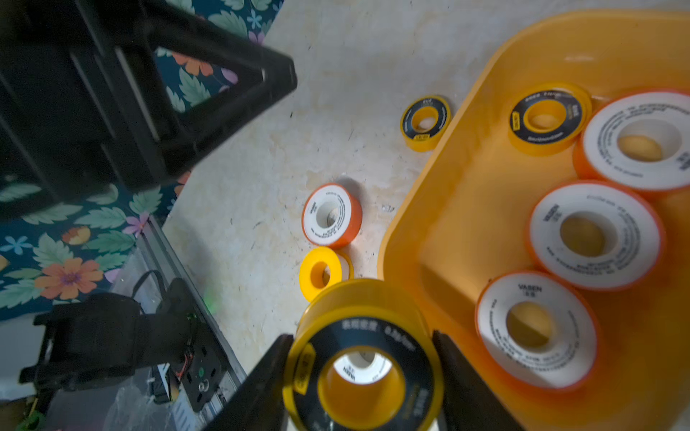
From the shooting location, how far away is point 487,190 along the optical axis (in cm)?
21.7

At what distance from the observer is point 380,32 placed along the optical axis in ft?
1.11

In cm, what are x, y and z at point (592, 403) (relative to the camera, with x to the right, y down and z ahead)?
(13.9, 10.6, 14.1)

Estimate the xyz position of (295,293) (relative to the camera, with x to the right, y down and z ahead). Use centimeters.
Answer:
(-7.1, 9.5, 29.5)

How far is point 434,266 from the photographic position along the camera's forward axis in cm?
22.3

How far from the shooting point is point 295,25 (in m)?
0.45

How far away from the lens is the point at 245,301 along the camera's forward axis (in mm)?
331

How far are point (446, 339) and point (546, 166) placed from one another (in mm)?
189

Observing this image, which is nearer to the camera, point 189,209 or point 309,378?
point 309,378

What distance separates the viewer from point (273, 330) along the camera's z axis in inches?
11.68

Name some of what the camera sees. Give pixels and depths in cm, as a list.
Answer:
- black-faced yellow spool (358,306): 7.4 cm

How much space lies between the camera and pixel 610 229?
16.0 centimetres

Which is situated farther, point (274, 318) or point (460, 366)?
point (274, 318)

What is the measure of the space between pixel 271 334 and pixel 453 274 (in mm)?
226

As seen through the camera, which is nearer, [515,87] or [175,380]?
[515,87]

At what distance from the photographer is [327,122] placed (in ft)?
1.13

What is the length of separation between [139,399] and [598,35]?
67.9 cm

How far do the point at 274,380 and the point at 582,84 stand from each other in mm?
283
